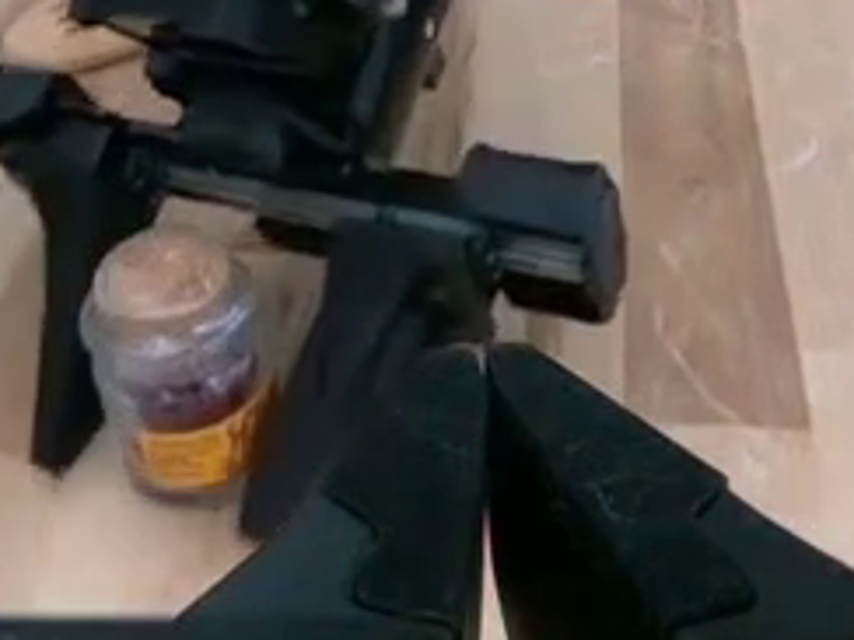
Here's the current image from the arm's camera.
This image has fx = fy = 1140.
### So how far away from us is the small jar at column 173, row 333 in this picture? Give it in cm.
25.2 centimetres

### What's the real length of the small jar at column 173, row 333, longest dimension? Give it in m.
0.065 metres

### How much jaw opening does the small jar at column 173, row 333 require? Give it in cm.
3.7 centimetres

